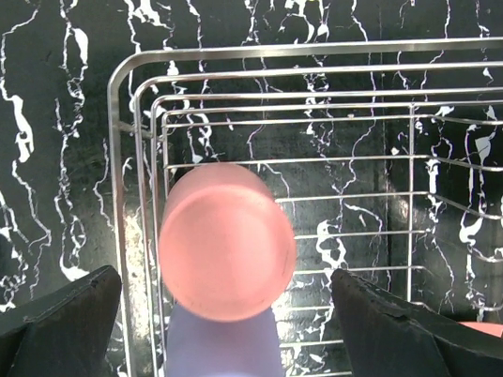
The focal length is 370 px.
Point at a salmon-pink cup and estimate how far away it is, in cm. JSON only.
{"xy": [227, 243], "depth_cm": 15.6}
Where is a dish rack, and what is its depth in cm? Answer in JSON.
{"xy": [388, 145], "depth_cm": 31.2}
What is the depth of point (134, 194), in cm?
30.5
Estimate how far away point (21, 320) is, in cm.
8.7
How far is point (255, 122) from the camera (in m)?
0.30
